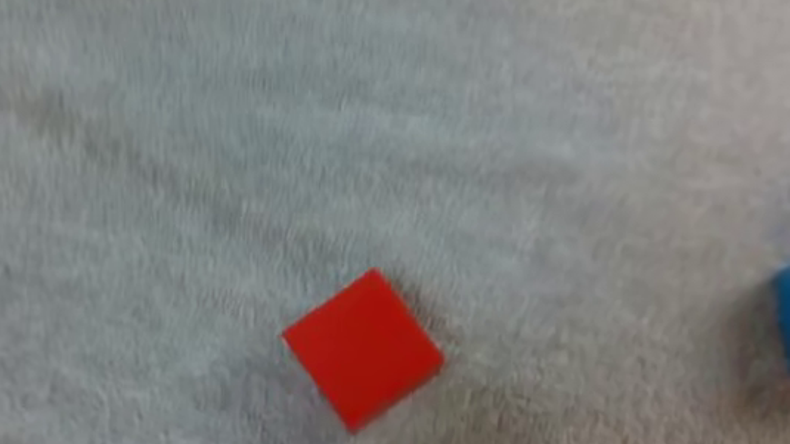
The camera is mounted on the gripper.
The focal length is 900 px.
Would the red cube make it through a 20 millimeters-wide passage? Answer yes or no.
no
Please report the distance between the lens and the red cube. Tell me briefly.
285 millimeters from the camera.
